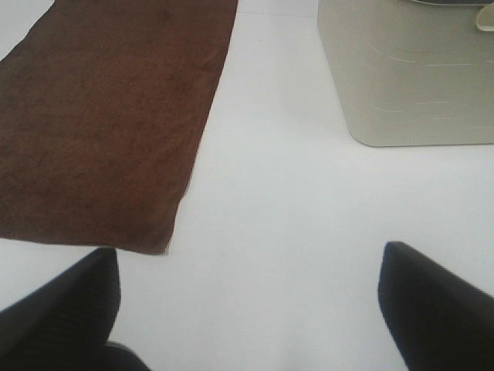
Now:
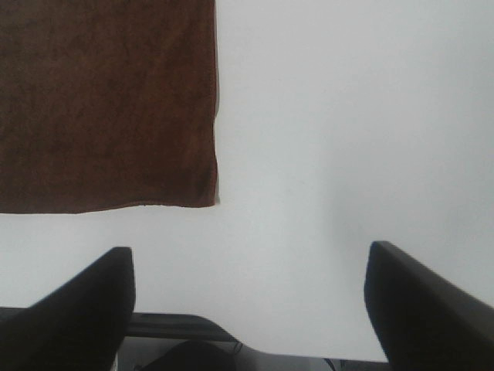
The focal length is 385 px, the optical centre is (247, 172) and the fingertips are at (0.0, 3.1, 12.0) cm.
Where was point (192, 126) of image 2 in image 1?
[163, 199]
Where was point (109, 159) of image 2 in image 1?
[88, 209]
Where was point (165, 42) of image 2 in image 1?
[161, 148]
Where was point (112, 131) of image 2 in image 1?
[99, 191]
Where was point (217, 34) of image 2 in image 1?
[198, 153]
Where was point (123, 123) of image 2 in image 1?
[110, 188]
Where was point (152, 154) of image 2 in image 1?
[125, 212]
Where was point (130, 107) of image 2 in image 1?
[119, 180]
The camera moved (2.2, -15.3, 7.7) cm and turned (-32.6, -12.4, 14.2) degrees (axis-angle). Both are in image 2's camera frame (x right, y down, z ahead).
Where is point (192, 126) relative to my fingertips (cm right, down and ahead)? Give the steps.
Same point in image 1: (163, 199)
Lens distortion: small
Without the rotation = (163, 199) rotated by (32.6, 12.4, -14.2) degrees = (225, -22)
Shift in y = -22 − 126 = -148 px
Pixels from centre = -22 − 172 = -194 px
Depth = (focal length × move down − pixels from centre × move ahead) / shift = (385 × (-15.3) − (-194) × 7.7) / (-148) = (-5890.5 − (-1493.8)) / (-148) = -4396.7 / (-148) = 29.7 cm
Right of the camera = (x − centre x) × depth / focal length = (192 − 247) × 29.7 / 385 = -4.2 cm
Down from the camera = (y − centre y) × depth / focal length = (126 − 172) × 29.7 / 385 = -3.5 cm
Offset = (right, down, depth) − fingertips = (-4.2, -3.5, 29.7) − (0.0, 3.1, 12.0) = (-4.2, -6.6, 17.7) cm
If I closed now, would that point be between the fingertips? no
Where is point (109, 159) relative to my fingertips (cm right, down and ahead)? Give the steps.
Same point in image 1: (88, 209)
Lens distortion: small
Without the rotation = (88, 209) rotated by (32.6, 12.4, -14.2) degrees = (157, 13)
Shift in y = 13 − 159 = -146 px
Pixels from centre = 13 − 172 = -159 px
Depth = (focal length × move down − pixels from centre × move ahead) / shift = (385 × (-15.3) − (-159) × 7.7) / (-146) = (-5890.5 − (-1224.3)) / (-146) = -4666.2 / (-146) = 32.0 cm
Right of the camera ≈ -11.3 cm
Down from the camera ≈ -1.0 cm
Offset = (right, down, depth) − fingertips = (-11.3, -1.0, 32.0) − (0.0, 3.1, 12.0) = (-11.3, -4.1, 20.0) cm
If I closed now, would that point be between the fingertips? no
